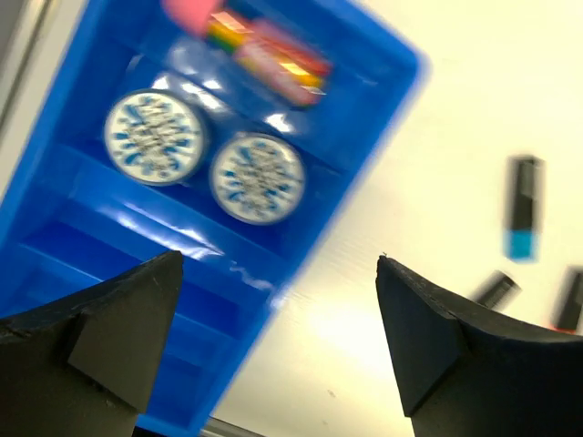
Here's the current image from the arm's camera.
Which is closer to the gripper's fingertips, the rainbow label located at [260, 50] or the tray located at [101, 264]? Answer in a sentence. The rainbow label, it's closer.
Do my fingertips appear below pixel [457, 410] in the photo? No.
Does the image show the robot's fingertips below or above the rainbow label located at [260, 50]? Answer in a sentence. The robot's fingertips appear below the rainbow label located at [260, 50] in the image.
